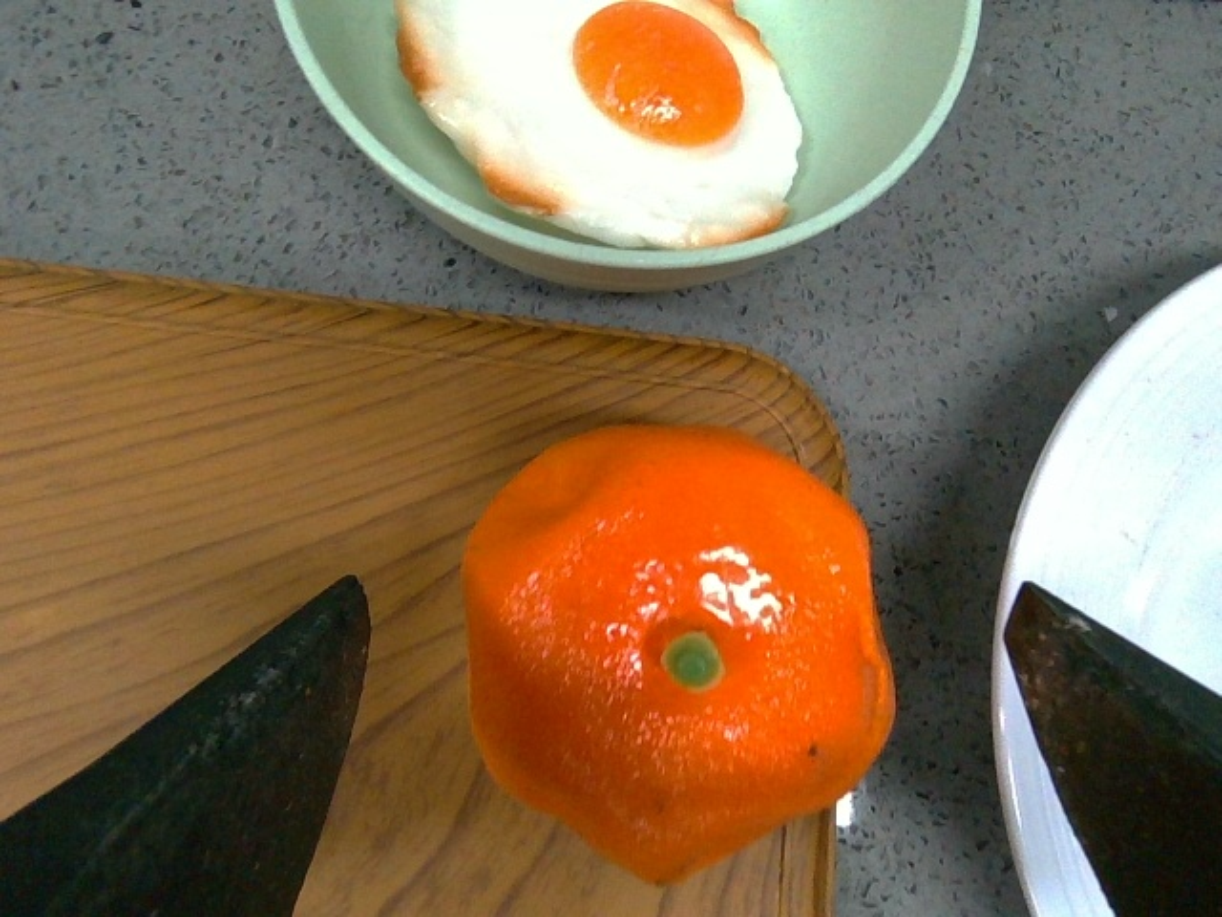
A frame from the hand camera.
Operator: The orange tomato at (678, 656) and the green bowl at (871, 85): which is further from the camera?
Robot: The green bowl.
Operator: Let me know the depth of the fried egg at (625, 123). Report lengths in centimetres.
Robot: 16 cm.
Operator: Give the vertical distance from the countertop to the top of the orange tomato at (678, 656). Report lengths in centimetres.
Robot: 7 cm.
